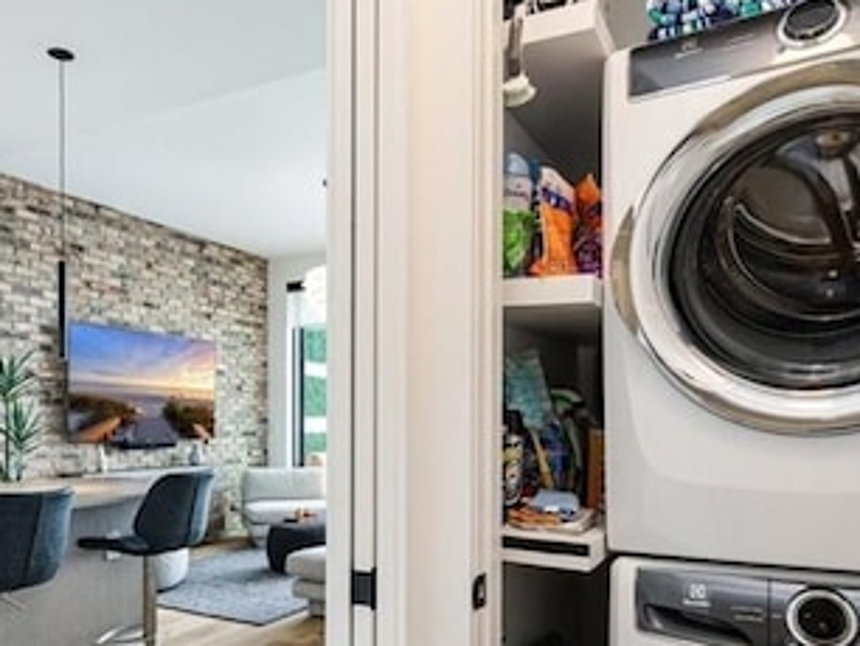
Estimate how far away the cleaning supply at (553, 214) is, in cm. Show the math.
Edge pixels: (553, 168), (553, 276)
Real size ≈ 19.9 cm
Size in the image = 276 - 168 = 108 px
Focal length ≈ 760 px
Depth = focal length × real size / size in the image = 760 × 19.9 / 108 = 140.0 cm
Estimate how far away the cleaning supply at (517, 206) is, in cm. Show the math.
Edge pixels: (518, 152), (517, 276)
Real size ≈ 22.6 cm
Size in the image = √((518 - 517)² + (276 - 152)²) = 124 px
Depth = focal length × real size / size in the image = 760 × 22.6 / 124 = 138.5 cm
